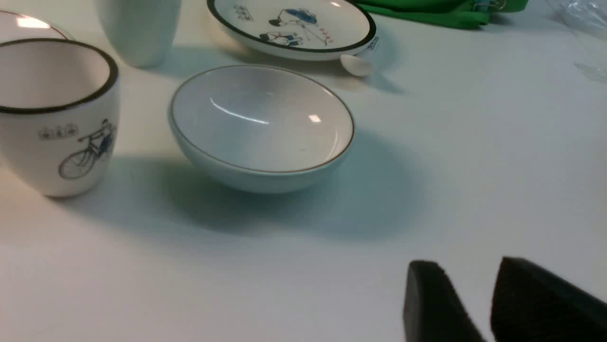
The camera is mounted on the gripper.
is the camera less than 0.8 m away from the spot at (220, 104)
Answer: Yes
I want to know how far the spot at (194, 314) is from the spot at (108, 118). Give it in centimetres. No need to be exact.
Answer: 12
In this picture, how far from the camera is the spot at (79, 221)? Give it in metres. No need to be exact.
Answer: 0.26
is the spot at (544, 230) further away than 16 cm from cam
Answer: Yes
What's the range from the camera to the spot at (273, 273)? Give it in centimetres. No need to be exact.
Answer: 26
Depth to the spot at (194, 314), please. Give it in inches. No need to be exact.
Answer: 9
